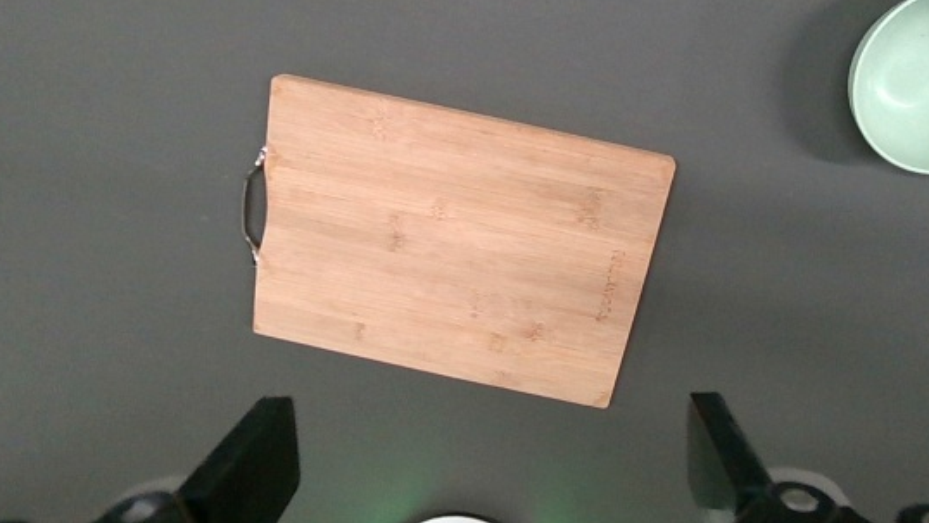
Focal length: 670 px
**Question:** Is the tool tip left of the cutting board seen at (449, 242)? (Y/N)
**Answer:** N

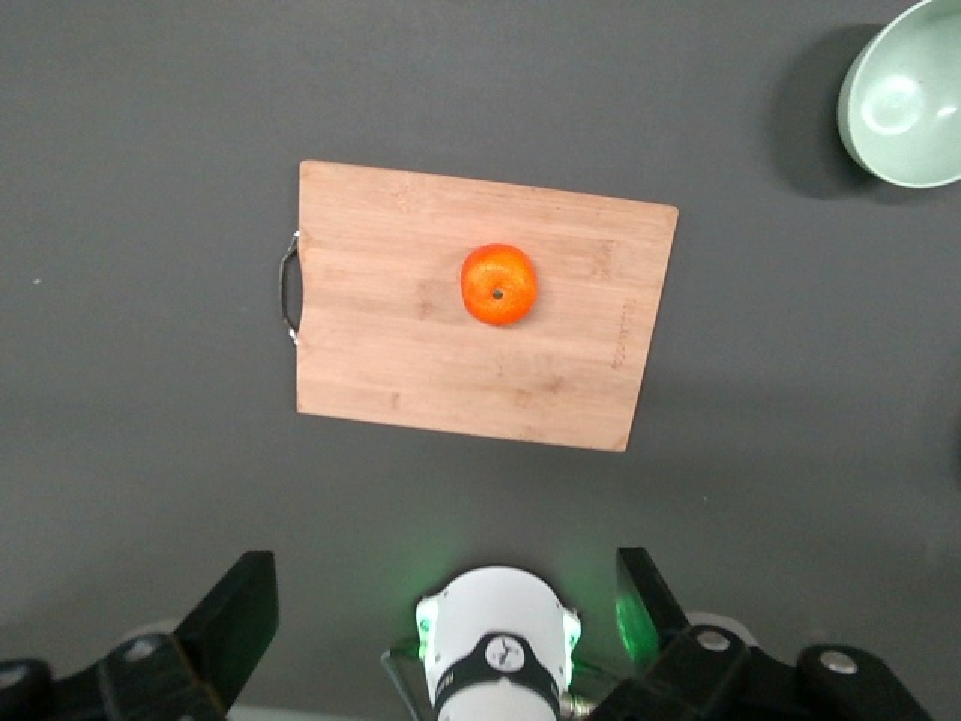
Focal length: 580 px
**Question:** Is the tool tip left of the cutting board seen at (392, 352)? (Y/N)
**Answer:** N

